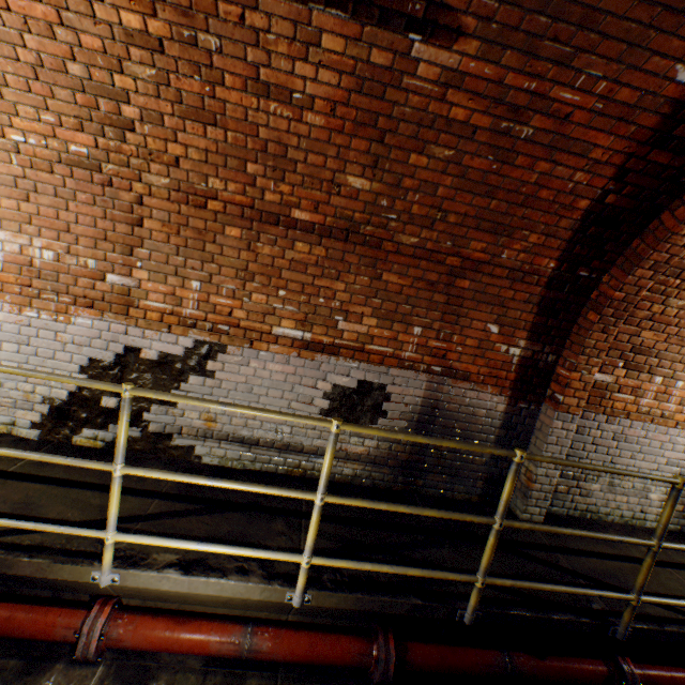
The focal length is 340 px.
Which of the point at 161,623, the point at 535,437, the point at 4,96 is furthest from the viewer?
the point at 535,437

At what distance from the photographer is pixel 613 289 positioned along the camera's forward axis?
3.16 m

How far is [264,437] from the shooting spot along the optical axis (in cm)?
360

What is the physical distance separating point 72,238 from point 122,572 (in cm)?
274

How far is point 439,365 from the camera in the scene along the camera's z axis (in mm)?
3592

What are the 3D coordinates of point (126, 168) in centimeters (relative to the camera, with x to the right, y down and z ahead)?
(-178, -143, 282)

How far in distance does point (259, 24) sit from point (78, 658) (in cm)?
417

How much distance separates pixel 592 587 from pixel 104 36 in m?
5.59

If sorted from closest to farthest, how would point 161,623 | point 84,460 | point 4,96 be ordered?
1. point 84,460
2. point 161,623
3. point 4,96

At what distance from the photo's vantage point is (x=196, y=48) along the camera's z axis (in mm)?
2236

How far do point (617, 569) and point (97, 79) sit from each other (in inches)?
236

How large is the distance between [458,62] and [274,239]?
185 centimetres

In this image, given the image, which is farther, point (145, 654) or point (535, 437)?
point (535, 437)

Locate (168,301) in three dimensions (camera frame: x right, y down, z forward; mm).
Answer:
(-1650, -391, 3250)

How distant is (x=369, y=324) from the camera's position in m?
3.44

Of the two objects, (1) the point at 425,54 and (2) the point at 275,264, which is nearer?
(1) the point at 425,54

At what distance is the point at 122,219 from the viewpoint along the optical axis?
302 cm

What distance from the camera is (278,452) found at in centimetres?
364

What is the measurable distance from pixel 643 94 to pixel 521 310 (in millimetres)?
1809

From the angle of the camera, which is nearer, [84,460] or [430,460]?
[84,460]

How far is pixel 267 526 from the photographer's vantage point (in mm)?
2869

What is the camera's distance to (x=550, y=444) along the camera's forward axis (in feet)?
11.9

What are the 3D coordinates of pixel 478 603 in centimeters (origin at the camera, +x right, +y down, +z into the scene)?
(102, 194, 255)
